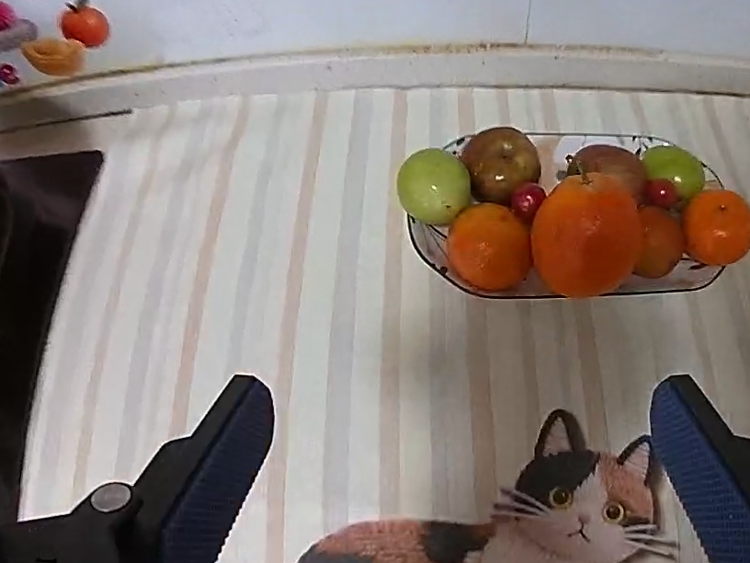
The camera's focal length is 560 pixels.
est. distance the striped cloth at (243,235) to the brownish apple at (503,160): 23cm
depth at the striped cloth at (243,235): 46cm
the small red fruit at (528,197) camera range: 41cm
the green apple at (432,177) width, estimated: 5cm
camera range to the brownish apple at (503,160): 43cm
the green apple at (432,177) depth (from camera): 40cm
